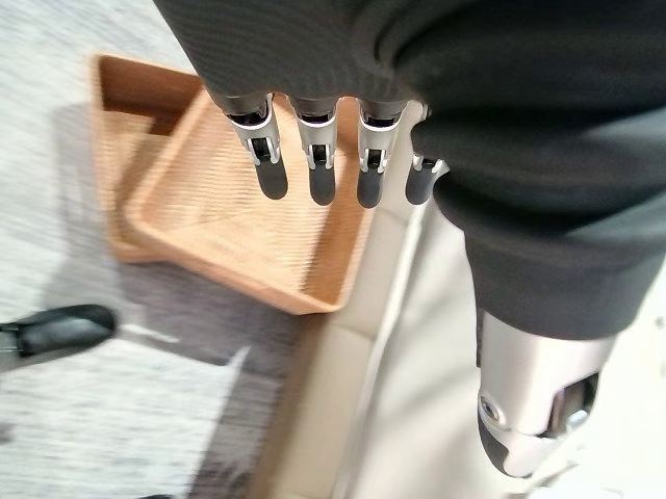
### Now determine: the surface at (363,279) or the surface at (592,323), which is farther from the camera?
the surface at (363,279)

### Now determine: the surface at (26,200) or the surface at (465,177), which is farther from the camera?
the surface at (26,200)

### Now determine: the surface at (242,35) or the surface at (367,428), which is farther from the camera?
the surface at (367,428)

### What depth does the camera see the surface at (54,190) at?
18.3 inches

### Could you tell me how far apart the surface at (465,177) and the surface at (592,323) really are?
1.5 inches

